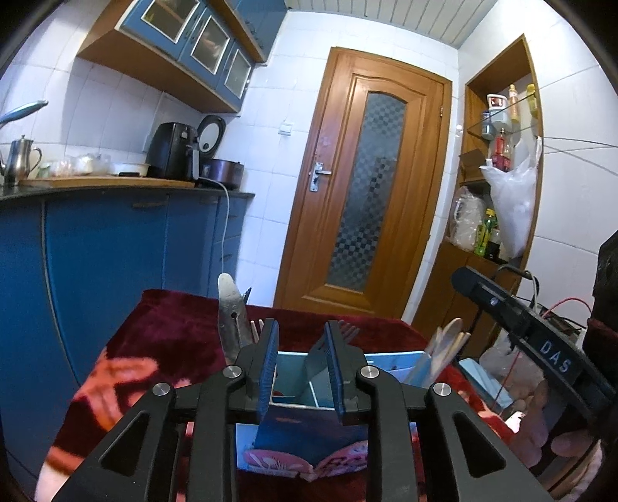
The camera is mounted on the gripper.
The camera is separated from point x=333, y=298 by 1.5 m.
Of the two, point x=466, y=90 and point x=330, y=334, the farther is point x=466, y=90.
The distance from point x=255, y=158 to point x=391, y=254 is 1.0 m.
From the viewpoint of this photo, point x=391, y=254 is 1.4 m away.
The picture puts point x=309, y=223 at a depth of 1.4 m.
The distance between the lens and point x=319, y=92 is 1.2 m.
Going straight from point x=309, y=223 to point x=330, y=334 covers 1.3 m.
